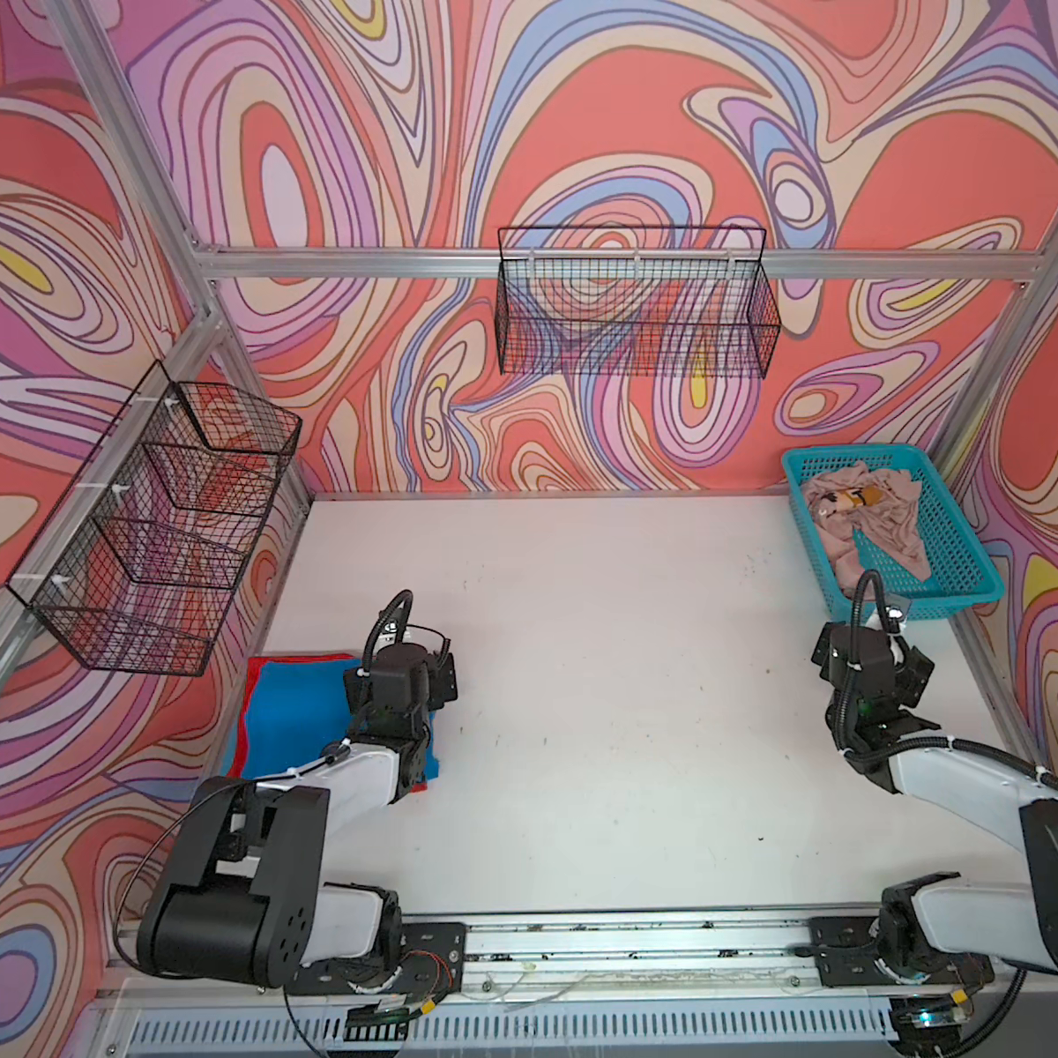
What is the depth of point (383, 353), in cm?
105.9
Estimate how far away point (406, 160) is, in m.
0.85
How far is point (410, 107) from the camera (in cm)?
80.6
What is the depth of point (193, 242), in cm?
88.7
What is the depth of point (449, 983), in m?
0.72
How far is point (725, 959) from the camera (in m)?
0.76
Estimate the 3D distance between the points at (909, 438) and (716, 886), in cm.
86.0
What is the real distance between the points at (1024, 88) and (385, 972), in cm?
126.6
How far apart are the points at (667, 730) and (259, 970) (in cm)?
61.5
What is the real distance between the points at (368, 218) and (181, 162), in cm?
23.1
